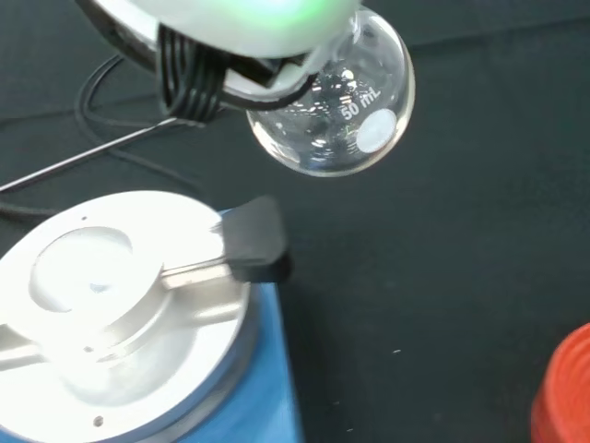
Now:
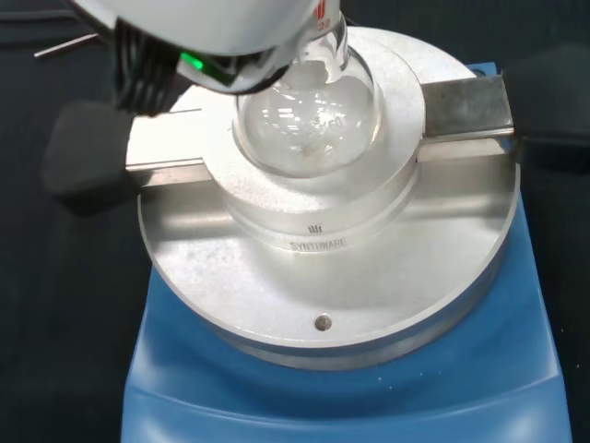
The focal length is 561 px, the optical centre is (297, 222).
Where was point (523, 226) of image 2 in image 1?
[272, 323]
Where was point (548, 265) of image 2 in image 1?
[325, 352]
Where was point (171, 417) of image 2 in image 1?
out of view
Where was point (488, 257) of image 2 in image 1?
[223, 351]
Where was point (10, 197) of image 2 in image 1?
out of view
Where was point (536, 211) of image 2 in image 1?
[316, 310]
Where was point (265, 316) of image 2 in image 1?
[55, 422]
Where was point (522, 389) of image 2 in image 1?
out of view
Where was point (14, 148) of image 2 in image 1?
out of view
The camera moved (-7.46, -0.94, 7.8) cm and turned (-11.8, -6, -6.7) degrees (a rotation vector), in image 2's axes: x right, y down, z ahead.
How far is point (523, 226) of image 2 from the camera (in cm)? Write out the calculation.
In image 1: (272, 323)
Lens distortion: small
Corrected for the turn = (272, 323) rotated by (11.8, 6, 6.7) degrees = (326, 206)
Shift in x = 326 - 523 = -197 px
Pixels from centre = 326 - 297 = 29 px
Depth = (focal length * move right - pixels from centre * move ahead) / shift = (561 * (-7.46) - 29 * 7.8) / (-197) = (-4185.06 - 226.2) / (-197) = -4411.26 / (-197) = 22.4 cm
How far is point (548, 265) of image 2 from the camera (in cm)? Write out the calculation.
In image 1: (325, 352)
Lens distortion: small
Corrected for the turn = (325, 352) rotated by (11.8, 6, 6.7) degrees = (374, 241)
Shift in x = 374 - 548 = -174 px
Pixels from centre = 374 - 297 = 77 px
Depth = (focal length * move right - pixels from centre * move ahead) / shift = (561 * (-7.46) - 77 * 7.8) / (-174) = (-4185.06 - 600.6) / (-174) = -4785.66 / (-174) = 27.5 cm
